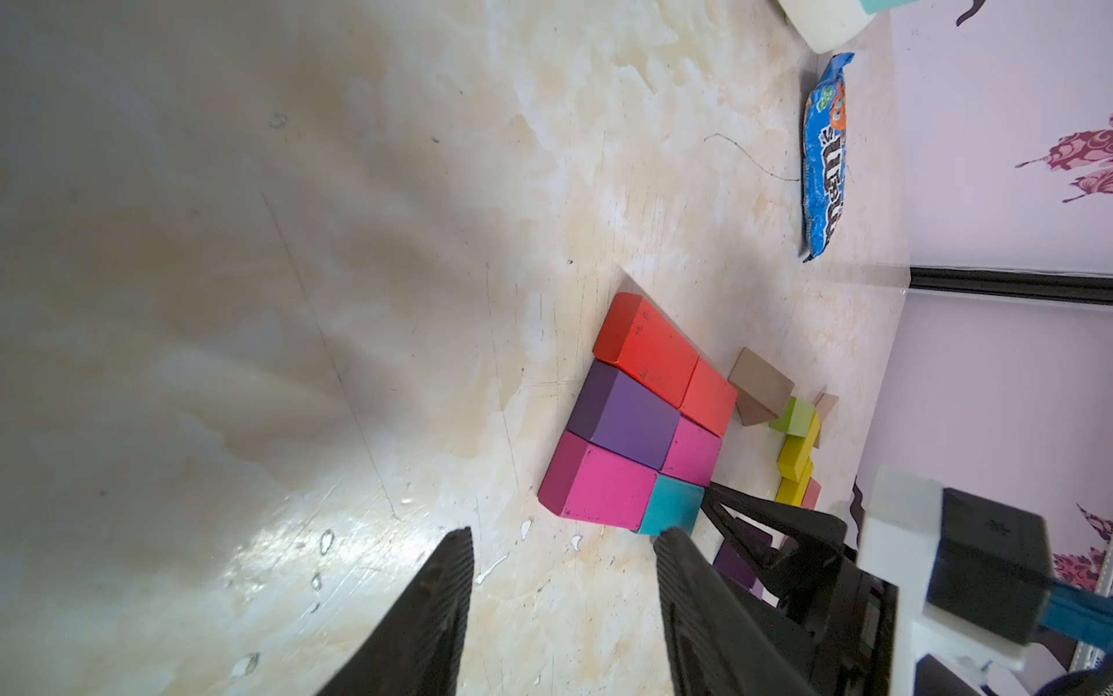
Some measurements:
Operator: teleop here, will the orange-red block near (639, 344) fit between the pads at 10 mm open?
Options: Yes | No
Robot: No
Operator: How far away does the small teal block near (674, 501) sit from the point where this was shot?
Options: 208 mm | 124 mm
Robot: 208 mm
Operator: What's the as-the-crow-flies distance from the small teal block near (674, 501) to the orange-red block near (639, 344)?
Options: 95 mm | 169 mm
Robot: 95 mm
